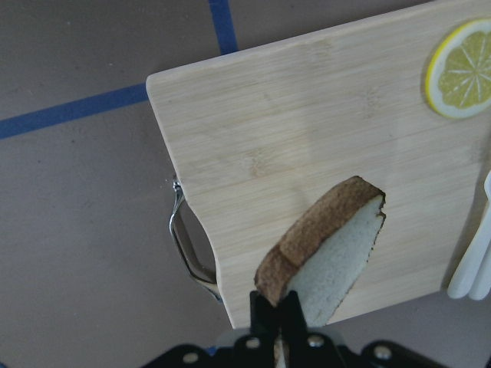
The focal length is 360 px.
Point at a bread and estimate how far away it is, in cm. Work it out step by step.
Pixel: (319, 258)
Endpoints: (296, 289), (367, 182)
Span in the image = sqrt((367 - 296)^2 + (289 - 182)^2) = 128 px
Physical span ≈ 5.9 cm
Distance = focal length * physical span / span in the image = 360 * 5.9 / 128 = 16.6 cm
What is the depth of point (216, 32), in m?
0.192
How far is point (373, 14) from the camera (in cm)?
20.2
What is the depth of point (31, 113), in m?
0.196
